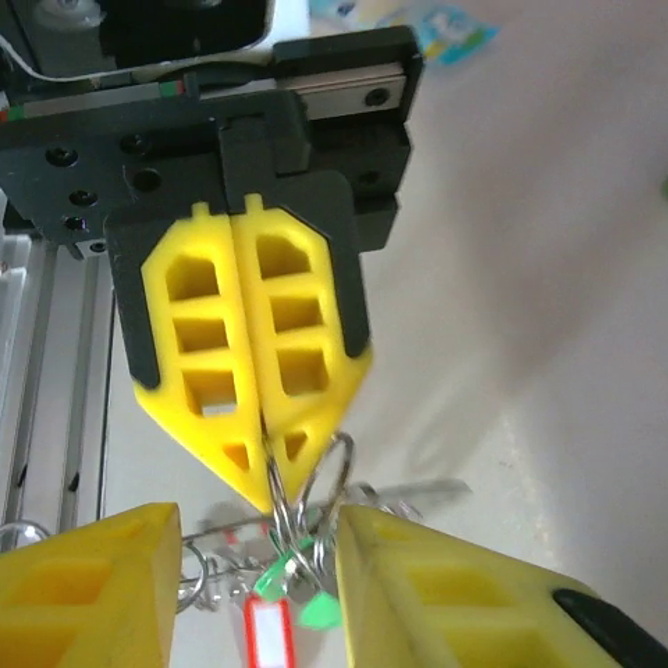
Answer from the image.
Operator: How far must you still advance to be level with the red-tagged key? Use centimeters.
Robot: Approximately 9.9 centimetres
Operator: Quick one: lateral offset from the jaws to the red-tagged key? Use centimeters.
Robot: Right: 0.4 centimetres
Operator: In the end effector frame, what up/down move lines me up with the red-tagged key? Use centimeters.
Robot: Down: 16.3 centimetres
